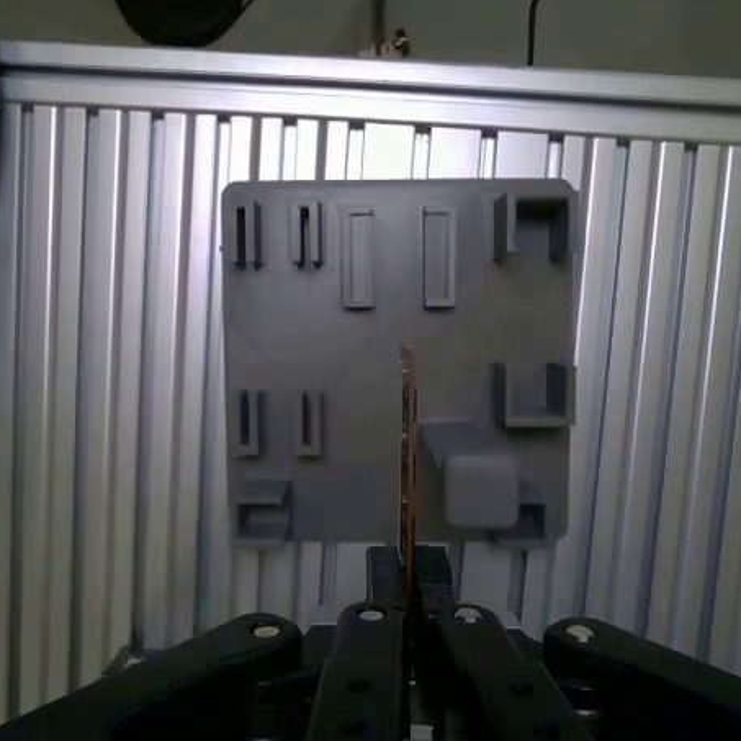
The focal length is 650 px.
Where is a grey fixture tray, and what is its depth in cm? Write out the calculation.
Pixel: (453, 269)
Edge pixels: (226, 363), (571, 363)
Size in the image = 571 - 226 = 345 px
Physical size ≈ 20.4 cm
Depth = focal length · physical size / size in the image = 650 · 20.4 / 345 = 38.4 cm
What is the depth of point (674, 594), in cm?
39.7
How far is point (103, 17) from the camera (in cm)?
119.4
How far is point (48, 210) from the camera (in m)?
0.386
